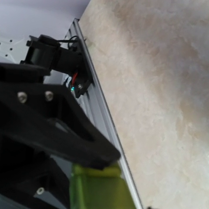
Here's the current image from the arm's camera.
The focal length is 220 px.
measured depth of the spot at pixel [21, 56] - 47.5 cm
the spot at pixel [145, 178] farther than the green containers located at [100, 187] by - 21.3 cm
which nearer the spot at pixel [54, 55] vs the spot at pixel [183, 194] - the spot at pixel [183, 194]
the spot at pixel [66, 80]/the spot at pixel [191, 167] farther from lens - the spot at pixel [66, 80]
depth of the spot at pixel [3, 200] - 11.8 cm
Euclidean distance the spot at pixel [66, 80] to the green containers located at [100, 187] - 57.0 cm
